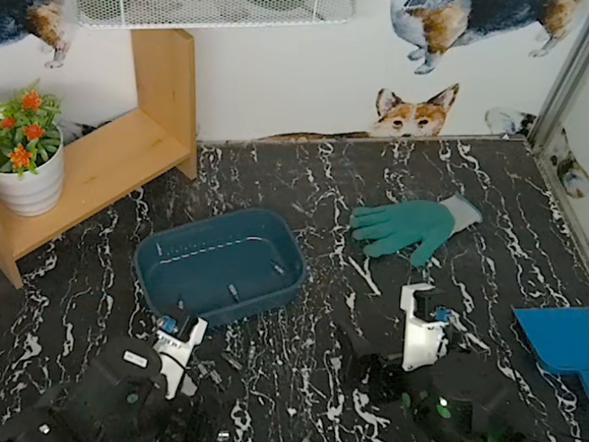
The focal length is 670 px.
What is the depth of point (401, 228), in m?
1.108
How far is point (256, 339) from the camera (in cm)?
98.5
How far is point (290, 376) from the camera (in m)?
0.949
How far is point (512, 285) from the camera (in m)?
1.046
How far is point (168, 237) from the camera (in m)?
1.042
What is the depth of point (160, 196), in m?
1.166
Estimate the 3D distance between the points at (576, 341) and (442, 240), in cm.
23.7
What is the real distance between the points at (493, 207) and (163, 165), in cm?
57.0
